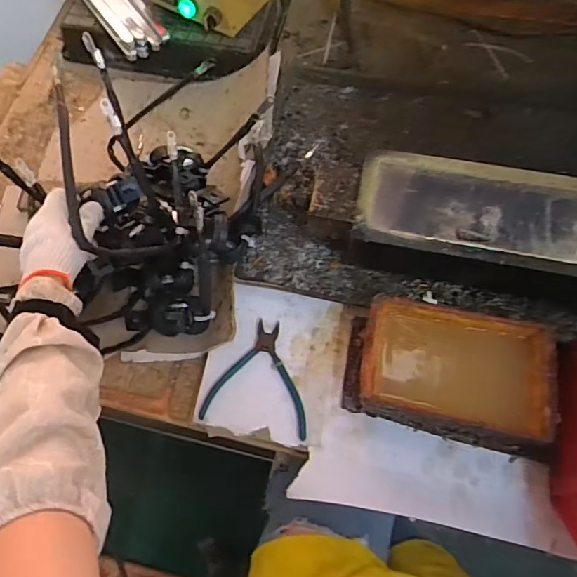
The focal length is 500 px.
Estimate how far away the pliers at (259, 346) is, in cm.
62.3
